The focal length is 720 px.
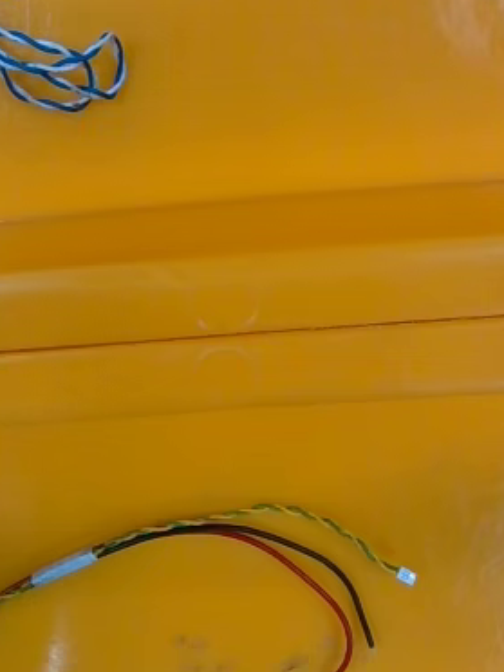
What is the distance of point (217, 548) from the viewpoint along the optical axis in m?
0.215

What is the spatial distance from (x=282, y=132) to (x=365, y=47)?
1.09 inches

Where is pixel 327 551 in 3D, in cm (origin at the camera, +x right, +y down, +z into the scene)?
(2.3, 6.6, 21.6)

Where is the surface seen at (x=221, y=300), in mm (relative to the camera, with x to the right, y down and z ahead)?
(-6, -6, 132)

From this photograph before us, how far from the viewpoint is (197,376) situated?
0.135 meters

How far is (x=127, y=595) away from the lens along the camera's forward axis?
0.220 meters

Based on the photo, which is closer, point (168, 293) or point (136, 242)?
point (168, 293)

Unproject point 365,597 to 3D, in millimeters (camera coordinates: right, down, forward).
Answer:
(36, 82, 221)

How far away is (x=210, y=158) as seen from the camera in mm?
187

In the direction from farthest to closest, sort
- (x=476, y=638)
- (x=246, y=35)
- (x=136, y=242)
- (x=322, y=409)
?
(x=476, y=638) > (x=322, y=409) > (x=246, y=35) > (x=136, y=242)

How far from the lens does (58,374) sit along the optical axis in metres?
0.135

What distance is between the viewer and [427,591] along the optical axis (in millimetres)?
220

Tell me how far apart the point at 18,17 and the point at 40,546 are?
14.8cm

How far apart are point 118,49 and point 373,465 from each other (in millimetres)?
131

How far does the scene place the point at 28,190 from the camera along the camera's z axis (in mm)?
188

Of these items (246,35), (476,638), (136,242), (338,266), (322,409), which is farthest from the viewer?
(476,638)

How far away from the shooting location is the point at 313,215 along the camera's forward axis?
0.175 metres

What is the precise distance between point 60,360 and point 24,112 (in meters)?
0.081

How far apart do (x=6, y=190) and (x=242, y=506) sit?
0.366 feet

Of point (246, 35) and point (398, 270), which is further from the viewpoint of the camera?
point (246, 35)

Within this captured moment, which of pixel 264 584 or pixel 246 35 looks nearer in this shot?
pixel 246 35

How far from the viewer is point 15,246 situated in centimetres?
16.4

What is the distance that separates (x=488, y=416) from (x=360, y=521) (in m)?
0.048
